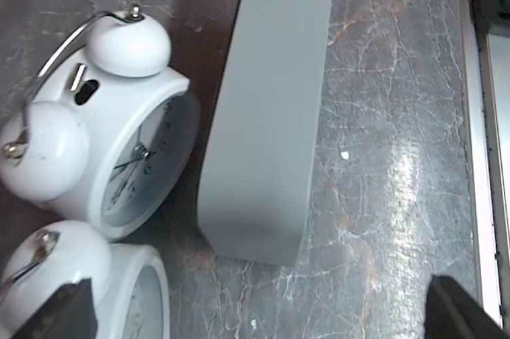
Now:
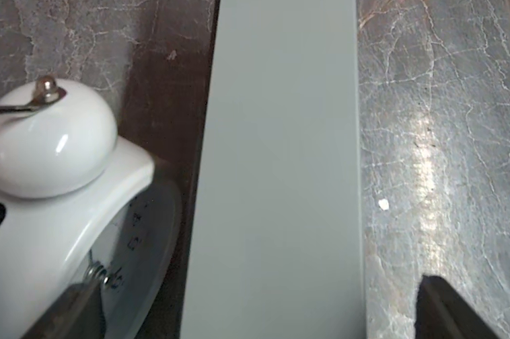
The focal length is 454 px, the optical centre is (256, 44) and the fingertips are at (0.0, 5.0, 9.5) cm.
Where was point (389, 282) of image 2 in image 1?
[341, 209]
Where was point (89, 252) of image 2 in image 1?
[142, 125]
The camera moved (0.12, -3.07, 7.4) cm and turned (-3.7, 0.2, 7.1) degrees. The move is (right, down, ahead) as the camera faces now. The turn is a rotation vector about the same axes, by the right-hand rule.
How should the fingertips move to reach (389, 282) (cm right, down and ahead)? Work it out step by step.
Same point in image 1: (341, 209)
Lens distortion: small
With the camera's turn undone = (341, 209) rotated by (3.7, -0.2, -7.1) degrees = (355, 165)
Disparity in y = 165 - 282 = -117 px
Pixels from centre = 165 - 44 = 121 px
Depth = (focal length · move down - pixels from centre · move ahead) / disparity = (454 · (-3.07) - 121 · 7.4) / (-117) = (-1393.78 - 895.4) / (-117) = -2289.18 / (-117) = 19.6 cm
Right of the camera ≈ 5.7 cm
Down from the camera ≈ 9.6 cm
Offset = (right, down, depth) - fingertips = (5.7, 9.6, 19.6) - (0.0, 5.0, 9.5) = (5.7, 4.6, 10.1) cm
Is that point where the fingertips would close? no
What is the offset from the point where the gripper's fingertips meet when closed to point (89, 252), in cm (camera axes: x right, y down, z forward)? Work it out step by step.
Same point in image 1: (142, 125)
Lens distortion: small
With the camera's turn undone = (142, 125) rotated by (3.7, -0.2, -7.1) degrees = (150, 109)
Disparity in y = 109 - 252 = -143 px
Pixels from centre = 109 - 44 = 65 px
Depth = (focal length · move down - pixels from centre · move ahead) / disparity = (454 · (-3.07) - 65 · 7.4) / (-143) = (-1393.78 - 481) / (-143) = -1874.78 / (-143) = 13.1 cm
Right of the camera ≈ -4.8 cm
Down from the camera ≈ 5.6 cm
Offset = (right, down, depth) - fingertips = (-4.8, 5.6, 13.1) - (0.0, 5.0, 9.5) = (-4.8, 0.6, 3.6) cm
Is that point where the fingertips would close? no
